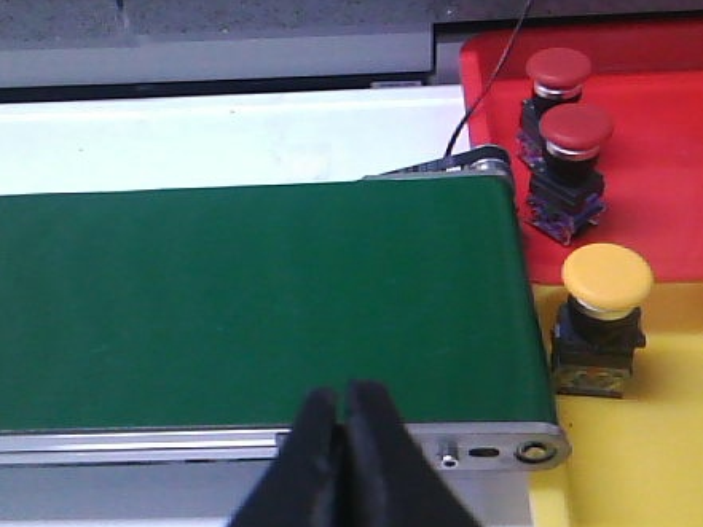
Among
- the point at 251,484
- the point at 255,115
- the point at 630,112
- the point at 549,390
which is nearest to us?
the point at 549,390

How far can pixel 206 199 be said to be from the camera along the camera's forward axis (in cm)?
40.9

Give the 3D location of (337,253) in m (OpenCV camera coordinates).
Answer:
(-0.007, -0.005, 0.376)

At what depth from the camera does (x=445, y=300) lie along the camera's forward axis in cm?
35.1

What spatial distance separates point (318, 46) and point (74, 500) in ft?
1.171

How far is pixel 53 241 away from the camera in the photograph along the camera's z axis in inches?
15.55

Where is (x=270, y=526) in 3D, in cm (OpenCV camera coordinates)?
(-0.8, 2.5, 7.8)

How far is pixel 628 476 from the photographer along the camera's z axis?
1.176 ft

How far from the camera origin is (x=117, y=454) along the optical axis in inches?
12.62

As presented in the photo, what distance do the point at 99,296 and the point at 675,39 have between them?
43.0cm

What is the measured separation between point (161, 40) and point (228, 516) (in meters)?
0.362

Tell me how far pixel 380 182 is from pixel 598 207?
0.133 meters

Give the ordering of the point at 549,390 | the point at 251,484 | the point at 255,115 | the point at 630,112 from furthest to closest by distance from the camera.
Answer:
1. the point at 255,115
2. the point at 630,112
3. the point at 251,484
4. the point at 549,390

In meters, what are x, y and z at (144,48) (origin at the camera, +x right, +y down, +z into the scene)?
(-0.155, -0.161, 0.581)

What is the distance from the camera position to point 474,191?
398 mm

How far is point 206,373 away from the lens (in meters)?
0.332

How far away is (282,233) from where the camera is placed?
38.8 centimetres

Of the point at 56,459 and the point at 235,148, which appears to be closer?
the point at 56,459

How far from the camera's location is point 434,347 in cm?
33.3

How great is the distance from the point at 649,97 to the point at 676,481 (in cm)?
29.8

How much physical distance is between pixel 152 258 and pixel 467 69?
0.280m

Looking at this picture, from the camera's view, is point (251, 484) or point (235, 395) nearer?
point (235, 395)

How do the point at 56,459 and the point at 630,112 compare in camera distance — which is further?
the point at 630,112
